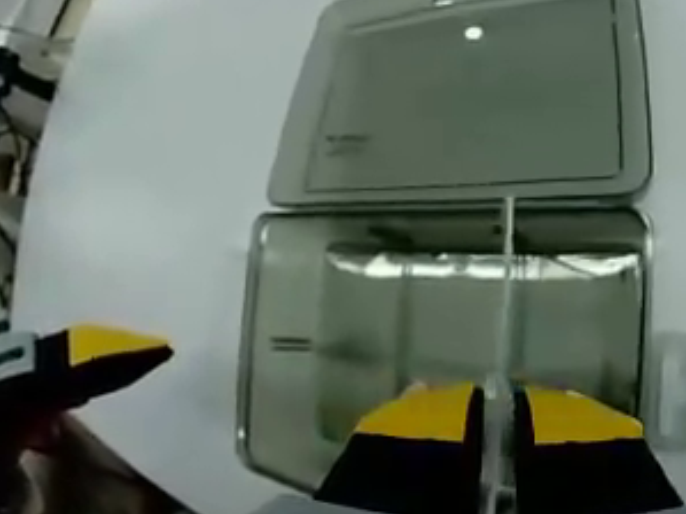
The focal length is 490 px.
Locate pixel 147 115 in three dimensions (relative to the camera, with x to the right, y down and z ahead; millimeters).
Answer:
(-184, -115, 406)

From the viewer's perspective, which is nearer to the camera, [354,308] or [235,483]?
[354,308]

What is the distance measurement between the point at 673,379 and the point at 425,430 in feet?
0.254

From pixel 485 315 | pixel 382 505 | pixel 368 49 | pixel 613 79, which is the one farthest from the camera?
pixel 368 49

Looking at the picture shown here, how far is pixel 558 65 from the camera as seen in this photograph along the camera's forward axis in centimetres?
16.4

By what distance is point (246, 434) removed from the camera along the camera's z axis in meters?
0.205

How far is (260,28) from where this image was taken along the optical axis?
0.327m

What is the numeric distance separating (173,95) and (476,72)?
28.9cm

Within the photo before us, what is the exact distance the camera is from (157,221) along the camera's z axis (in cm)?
35.9

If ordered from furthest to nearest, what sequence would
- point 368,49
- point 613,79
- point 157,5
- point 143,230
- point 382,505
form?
point 157,5, point 143,230, point 368,49, point 613,79, point 382,505

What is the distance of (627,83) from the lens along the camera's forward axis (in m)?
0.140

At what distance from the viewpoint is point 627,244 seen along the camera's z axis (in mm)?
160

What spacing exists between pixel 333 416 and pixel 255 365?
48 mm

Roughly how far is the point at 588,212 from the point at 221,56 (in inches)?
12.23

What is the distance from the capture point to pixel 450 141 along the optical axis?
7.39 inches

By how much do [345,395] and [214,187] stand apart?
6.52 inches

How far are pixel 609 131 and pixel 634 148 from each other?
0.015m

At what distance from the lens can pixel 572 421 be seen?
9.1 cm

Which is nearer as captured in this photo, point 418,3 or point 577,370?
point 577,370

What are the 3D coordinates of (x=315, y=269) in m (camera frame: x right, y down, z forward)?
(-0.014, 0.006, 0.241)

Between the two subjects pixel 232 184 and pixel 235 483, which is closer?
pixel 235 483

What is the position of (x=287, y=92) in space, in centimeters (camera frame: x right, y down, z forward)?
(-3.8, -9.9, 29.1)

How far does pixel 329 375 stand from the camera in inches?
9.29
